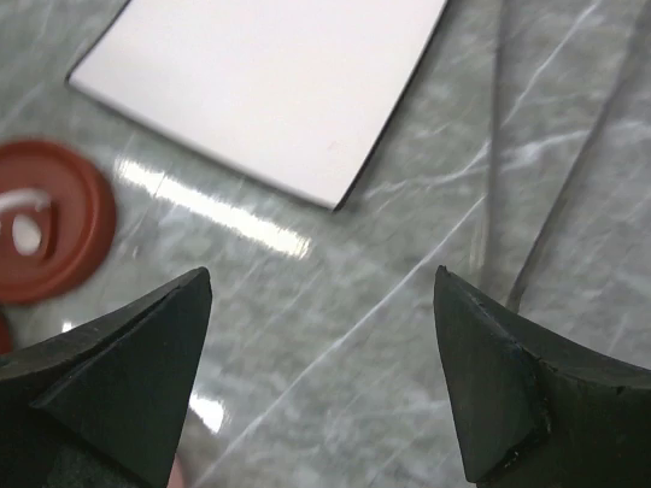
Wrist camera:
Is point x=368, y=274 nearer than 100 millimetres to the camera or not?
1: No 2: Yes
1

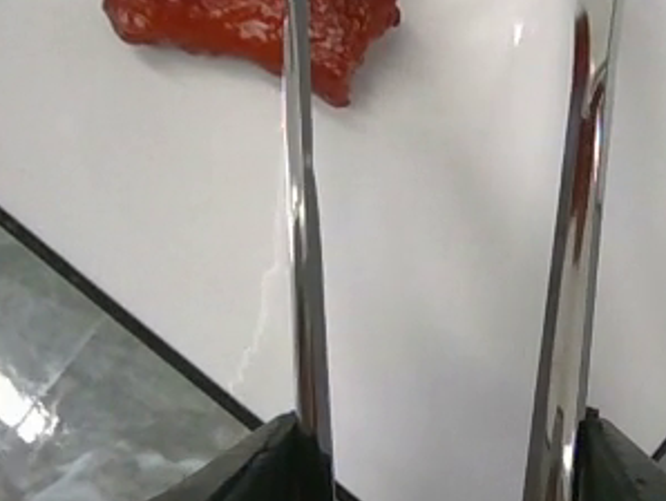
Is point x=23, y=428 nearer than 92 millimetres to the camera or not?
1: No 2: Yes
1

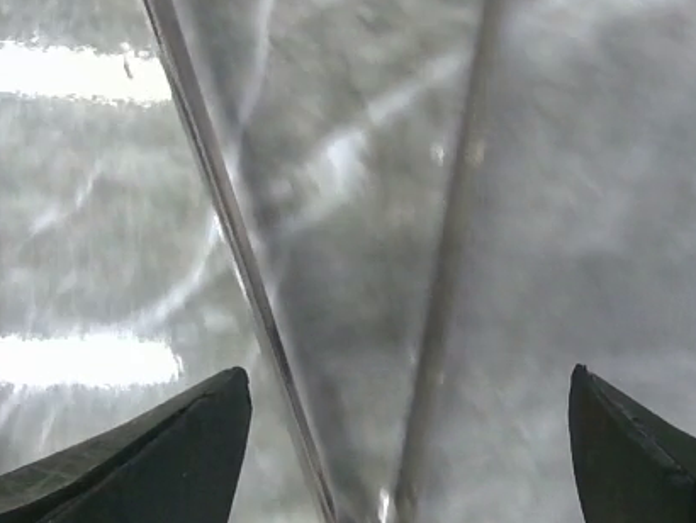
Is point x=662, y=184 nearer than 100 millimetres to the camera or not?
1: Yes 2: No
2

